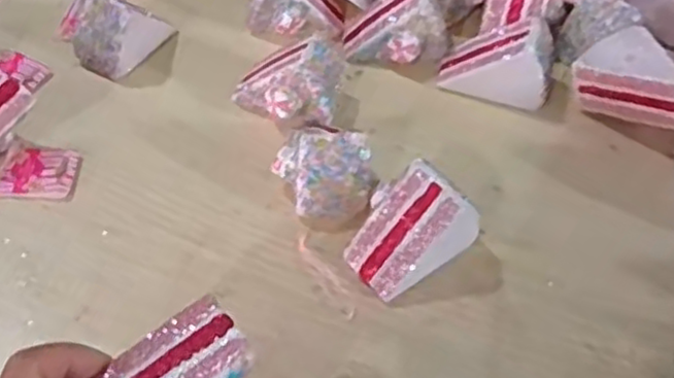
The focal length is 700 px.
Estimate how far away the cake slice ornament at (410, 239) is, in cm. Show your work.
Edges: (362, 281), (456, 188)
Physical span: about 9.2 cm
Apparent span = sqrt((456 - 362)^2 + (281 - 188)^2) = 132 px
Depth = focal length * physical span / apparent span = 700 * 9.2 / 132 = 48.8 cm
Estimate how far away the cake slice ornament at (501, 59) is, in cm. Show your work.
Edges: (440, 65), (550, 65)
Physical span: about 9.5 cm
Apparent span = 550 - 440 = 110 px
Depth = focal length * physical span / apparent span = 700 * 9.5 / 110 = 60.5 cm
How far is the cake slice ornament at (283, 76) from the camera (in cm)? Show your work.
Edges: (237, 85), (342, 85)
Physical span: about 8.8 cm
Apparent span = 342 - 237 = 105 px
Depth = focal length * physical span / apparent span = 700 * 8.8 / 105 = 58.7 cm
